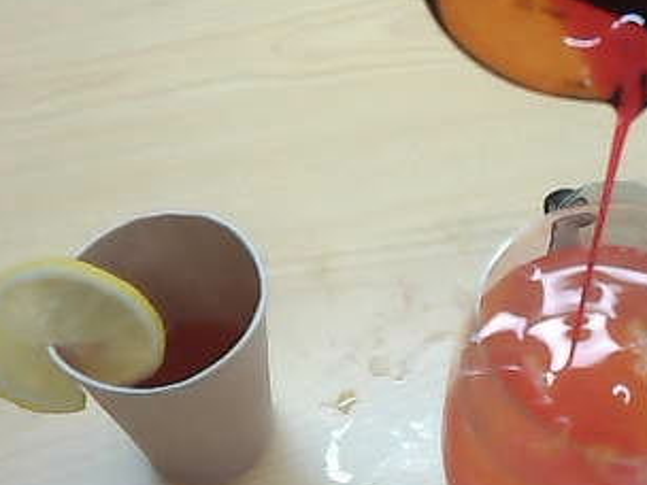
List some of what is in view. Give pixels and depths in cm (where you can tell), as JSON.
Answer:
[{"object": "stream", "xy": [601, 226]}, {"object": "goblet", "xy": [616, 426], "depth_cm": 19.4}]

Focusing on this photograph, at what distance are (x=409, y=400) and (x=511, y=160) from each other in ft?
0.487

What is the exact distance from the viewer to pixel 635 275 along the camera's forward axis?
21.3 centimetres

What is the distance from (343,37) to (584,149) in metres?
0.157

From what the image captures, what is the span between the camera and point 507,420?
19.0 cm

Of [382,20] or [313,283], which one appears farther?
[382,20]

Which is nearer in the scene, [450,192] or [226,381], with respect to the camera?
[226,381]

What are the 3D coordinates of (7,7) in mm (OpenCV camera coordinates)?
(-181, -135, 599)

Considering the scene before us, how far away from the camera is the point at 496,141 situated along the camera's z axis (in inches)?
19.58

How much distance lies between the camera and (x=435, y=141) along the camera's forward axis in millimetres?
501

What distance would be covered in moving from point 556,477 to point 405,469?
0.208 meters

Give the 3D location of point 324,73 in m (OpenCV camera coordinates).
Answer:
(0.001, -0.093, 0.541)

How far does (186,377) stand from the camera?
388 millimetres

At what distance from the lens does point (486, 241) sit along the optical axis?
17.98 inches

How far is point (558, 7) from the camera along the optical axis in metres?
0.142

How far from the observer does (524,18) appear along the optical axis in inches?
5.55

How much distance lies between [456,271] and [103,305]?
0.178 meters

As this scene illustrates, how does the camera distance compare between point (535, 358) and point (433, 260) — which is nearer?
point (535, 358)
